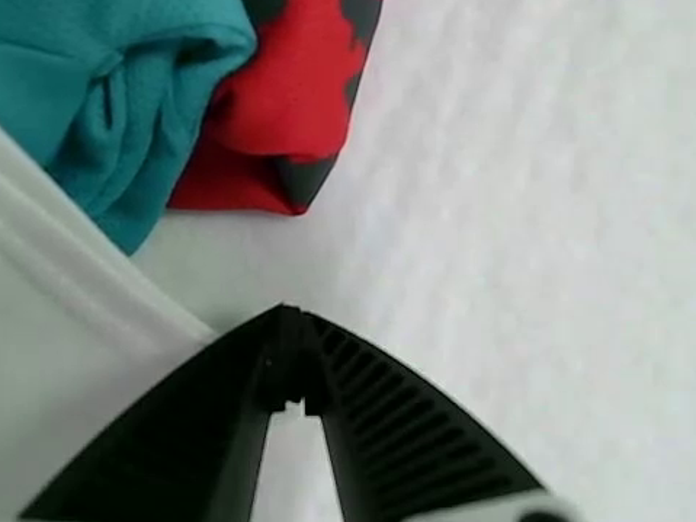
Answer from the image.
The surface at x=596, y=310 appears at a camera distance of 177 millimeters.
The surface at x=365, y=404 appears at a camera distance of 102 millimeters.
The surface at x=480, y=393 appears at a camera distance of 166 millimeters.
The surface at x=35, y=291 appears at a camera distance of 113 millimeters.
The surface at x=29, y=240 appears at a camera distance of 106 millimeters.
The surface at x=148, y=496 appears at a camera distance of 82 millimeters.
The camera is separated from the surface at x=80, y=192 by 114 millimeters.
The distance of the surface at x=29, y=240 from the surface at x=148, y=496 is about 48 millimeters.
